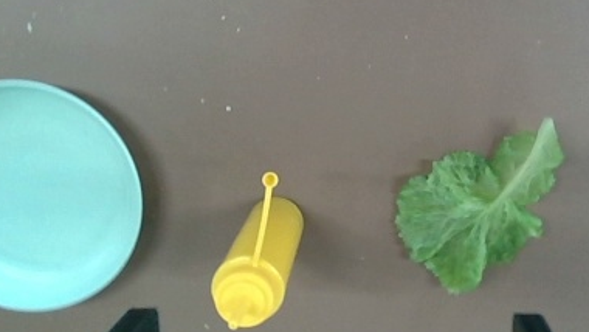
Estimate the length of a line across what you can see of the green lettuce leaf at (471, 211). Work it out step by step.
True size ~ 16.0 cm
Opposite edges: (411, 255), (560, 149)
Apparent size = sqrt((560 - 411)**2 + (255 - 149)**2) = 183 px
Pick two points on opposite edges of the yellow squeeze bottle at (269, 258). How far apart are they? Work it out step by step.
True size ~ 4.4 cm
Opposite edges: (234, 242), (290, 269)
Apparent size = sqrt((290 - 234)**2 + (269 - 242)**2) = 62 px
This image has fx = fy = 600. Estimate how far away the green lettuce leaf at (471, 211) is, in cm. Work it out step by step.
Depth = focal length * true size / apparent size = 600 * 16.0 / 183 = 52.5 cm
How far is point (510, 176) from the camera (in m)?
0.513
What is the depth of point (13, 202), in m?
0.519
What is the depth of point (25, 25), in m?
0.502
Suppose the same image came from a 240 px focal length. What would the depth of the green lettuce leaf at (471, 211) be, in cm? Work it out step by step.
Depth = focal length * true size / apparent size = 240 * 16.0 / 183 = 21.0 cm
